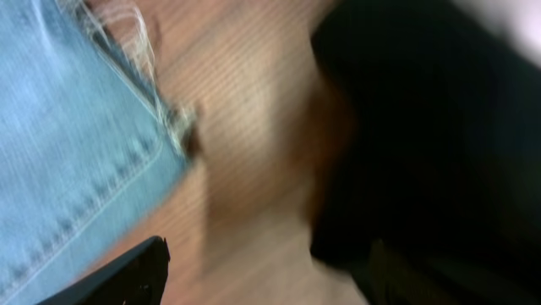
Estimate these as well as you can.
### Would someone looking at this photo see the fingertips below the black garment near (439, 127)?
Yes

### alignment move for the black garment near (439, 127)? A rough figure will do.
Right: 7cm and up: 3cm

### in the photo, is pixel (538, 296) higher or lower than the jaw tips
Lower

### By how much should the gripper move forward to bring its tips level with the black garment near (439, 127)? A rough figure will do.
4cm

